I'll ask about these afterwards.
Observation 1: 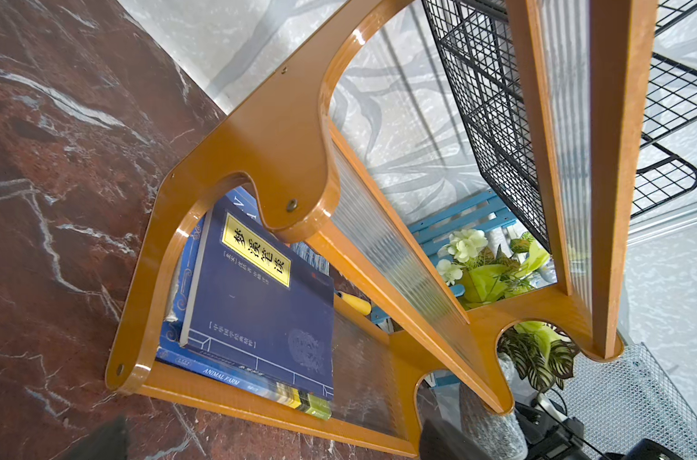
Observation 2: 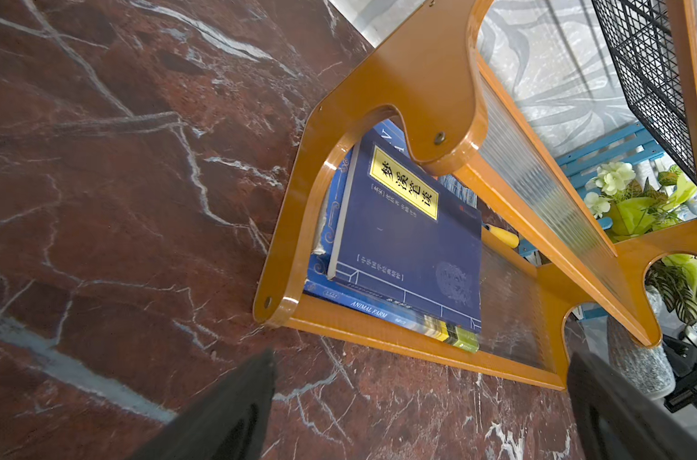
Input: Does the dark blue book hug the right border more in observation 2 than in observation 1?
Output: yes
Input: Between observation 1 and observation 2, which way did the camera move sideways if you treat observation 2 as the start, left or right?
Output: right
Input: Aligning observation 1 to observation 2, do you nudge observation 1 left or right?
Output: right
